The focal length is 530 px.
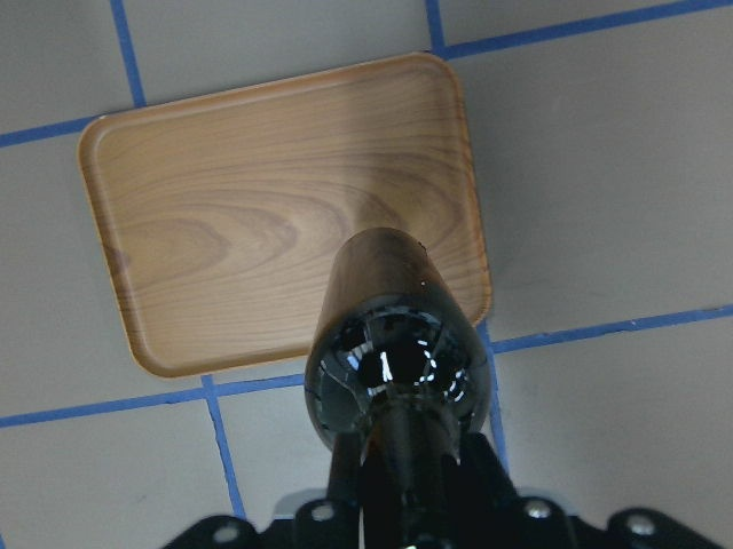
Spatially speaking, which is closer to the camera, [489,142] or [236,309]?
[489,142]

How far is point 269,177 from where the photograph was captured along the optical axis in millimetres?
430

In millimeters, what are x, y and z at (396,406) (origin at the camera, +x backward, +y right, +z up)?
(-171, 8, -43)

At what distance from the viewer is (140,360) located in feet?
1.507

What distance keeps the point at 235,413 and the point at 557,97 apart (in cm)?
37.8

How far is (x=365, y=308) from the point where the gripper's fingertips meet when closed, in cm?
6.3

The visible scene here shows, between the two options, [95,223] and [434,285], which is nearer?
[434,285]

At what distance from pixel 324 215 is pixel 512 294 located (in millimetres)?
169

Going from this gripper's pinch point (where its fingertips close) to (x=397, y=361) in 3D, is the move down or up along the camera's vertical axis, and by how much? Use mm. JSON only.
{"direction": "up", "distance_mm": 27}

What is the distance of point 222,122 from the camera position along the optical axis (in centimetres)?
42.4

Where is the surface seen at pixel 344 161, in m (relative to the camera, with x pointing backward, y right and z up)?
(-0.426, -0.022, 0.090)

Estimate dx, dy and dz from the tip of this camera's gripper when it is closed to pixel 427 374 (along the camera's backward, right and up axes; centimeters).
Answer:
(-2.6, 0.8, 2.3)

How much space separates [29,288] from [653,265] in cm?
52.9

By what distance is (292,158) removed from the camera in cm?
42.7

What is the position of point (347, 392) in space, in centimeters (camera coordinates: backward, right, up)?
(-19.0, -0.9, -4.3)

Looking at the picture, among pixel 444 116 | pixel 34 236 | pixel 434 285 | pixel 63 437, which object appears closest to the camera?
pixel 434 285

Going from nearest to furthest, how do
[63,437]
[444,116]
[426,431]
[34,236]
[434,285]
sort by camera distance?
[426,431], [434,285], [444,116], [34,236], [63,437]

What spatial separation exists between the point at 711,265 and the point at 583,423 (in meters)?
0.169

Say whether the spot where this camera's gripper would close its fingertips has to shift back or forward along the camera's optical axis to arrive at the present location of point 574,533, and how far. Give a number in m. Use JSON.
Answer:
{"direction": "back", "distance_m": 0.051}

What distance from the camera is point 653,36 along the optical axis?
15.88 inches

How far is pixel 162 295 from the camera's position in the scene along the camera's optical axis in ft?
1.482

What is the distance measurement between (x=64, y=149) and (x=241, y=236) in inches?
6.35

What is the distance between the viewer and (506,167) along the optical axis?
0.425m

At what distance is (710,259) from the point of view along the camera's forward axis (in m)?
0.431

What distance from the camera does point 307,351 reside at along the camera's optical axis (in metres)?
0.455

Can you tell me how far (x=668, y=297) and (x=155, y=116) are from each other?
444mm

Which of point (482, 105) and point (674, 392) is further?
point (674, 392)
